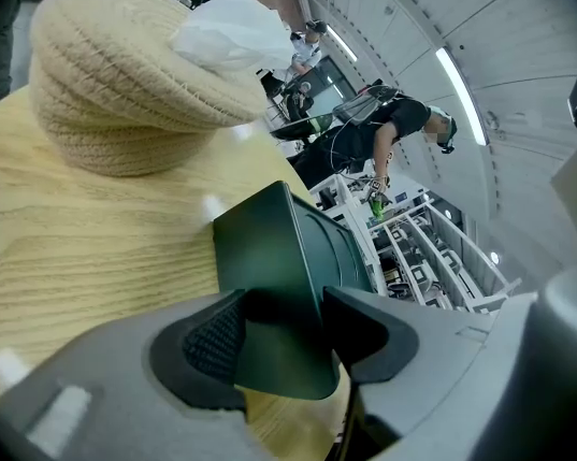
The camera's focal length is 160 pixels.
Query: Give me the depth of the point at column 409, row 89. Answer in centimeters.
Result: 224.5 centimeters
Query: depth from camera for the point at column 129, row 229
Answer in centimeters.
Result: 9.2 centimeters
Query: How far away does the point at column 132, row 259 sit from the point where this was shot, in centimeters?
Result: 9.0 centimeters
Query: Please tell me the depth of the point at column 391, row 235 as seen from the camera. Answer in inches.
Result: 98.8 inches
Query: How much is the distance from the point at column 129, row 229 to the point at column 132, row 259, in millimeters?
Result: 23 millimeters
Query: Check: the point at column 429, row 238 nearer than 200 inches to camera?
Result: yes
